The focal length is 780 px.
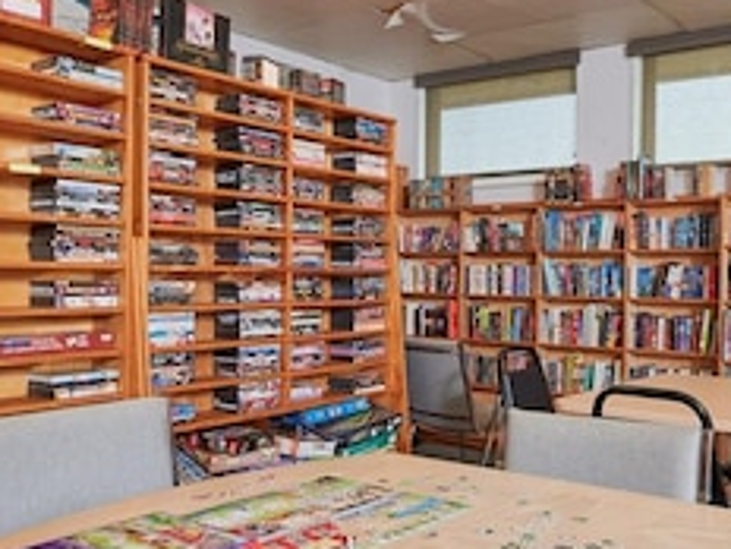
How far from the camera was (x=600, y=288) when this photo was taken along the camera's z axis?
187 inches

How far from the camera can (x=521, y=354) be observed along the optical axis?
5177 mm

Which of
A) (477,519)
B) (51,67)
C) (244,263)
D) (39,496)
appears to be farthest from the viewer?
(244,263)

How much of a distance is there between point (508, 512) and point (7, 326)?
7.23ft

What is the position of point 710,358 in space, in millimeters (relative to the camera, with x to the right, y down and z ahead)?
(2002, 478, 4242)

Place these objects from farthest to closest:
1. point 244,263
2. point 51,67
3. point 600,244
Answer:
point 600,244, point 244,263, point 51,67

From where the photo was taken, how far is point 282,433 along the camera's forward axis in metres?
3.64

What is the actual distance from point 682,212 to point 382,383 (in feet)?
6.78

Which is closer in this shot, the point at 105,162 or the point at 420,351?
the point at 105,162

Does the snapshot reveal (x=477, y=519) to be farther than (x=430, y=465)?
No

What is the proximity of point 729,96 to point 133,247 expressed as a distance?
344 centimetres

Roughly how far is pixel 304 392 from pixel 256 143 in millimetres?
1187

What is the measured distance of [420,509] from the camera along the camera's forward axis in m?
1.49

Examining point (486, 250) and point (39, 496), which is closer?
point (39, 496)

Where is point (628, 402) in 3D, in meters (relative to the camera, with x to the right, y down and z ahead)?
(1.01, 0.48, 2.83)

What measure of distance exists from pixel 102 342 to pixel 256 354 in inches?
28.8

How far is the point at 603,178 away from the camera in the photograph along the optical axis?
4881 mm

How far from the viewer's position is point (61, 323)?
10.4ft

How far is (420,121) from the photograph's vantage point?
589cm

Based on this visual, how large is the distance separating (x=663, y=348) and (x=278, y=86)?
2.62 meters

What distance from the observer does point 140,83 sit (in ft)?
10.1

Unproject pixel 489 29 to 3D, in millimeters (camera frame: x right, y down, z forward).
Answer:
(785, -1464, 4627)

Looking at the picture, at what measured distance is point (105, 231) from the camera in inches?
121
